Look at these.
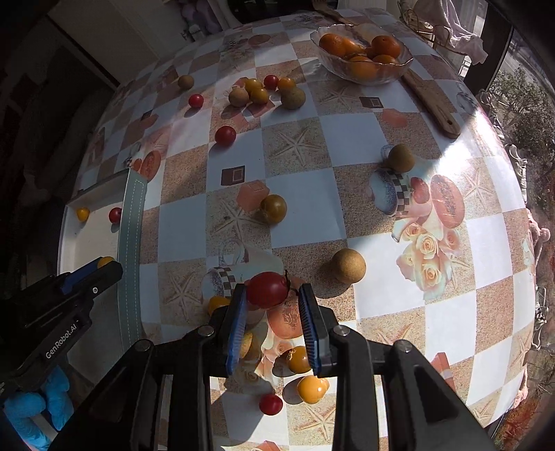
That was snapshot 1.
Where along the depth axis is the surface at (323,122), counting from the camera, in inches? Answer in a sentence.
That's 7.6 inches.
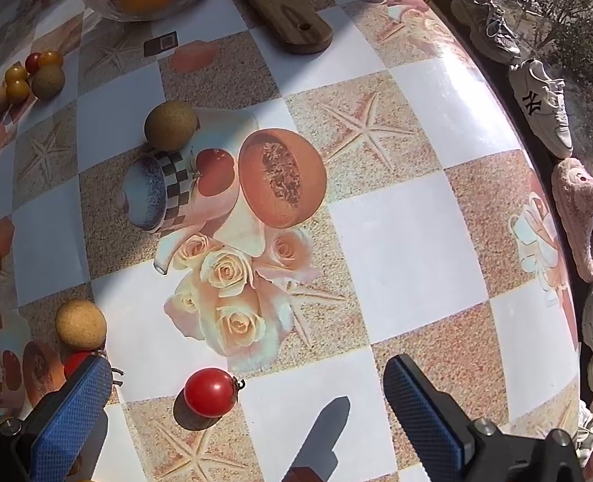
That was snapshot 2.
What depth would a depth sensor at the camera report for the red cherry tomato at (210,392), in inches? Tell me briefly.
Depth: 4.5 inches.
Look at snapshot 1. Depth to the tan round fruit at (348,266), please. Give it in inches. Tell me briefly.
Close to 5.5 inches.
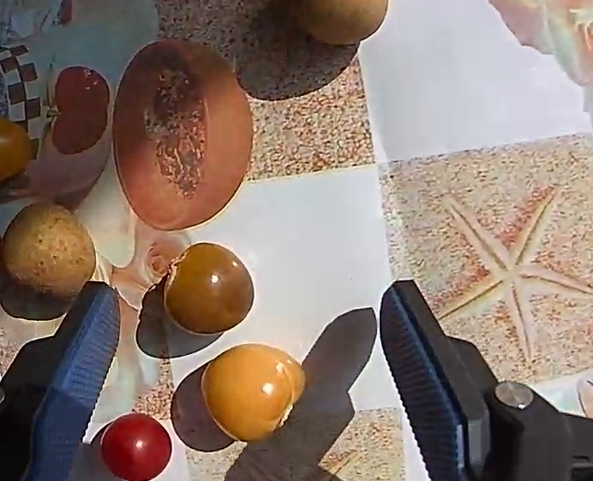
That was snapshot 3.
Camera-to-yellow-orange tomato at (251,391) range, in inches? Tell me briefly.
4.8 inches, roughly.
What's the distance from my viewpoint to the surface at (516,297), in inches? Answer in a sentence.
The depth is 5.2 inches.
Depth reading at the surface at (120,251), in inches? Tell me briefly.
5.7 inches, roughly.
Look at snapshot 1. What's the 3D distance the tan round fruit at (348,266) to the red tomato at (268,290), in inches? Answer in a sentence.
I get 2.4 inches.
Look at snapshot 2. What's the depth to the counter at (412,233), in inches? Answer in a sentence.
It's 5.7 inches away.
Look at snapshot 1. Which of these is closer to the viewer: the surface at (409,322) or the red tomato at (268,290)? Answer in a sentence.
That's the red tomato at (268,290).
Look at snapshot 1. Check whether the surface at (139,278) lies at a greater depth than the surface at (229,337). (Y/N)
Y.
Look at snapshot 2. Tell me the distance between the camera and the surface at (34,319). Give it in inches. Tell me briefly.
Maybe 5.4 inches.
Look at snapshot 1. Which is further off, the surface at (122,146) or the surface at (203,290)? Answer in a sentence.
The surface at (122,146) is deeper.
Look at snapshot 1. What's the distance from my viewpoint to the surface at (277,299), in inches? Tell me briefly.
Around 4.5 inches.
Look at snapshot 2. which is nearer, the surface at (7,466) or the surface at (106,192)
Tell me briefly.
the surface at (7,466)
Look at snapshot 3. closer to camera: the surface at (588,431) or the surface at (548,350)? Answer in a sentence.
I'd say the surface at (588,431).
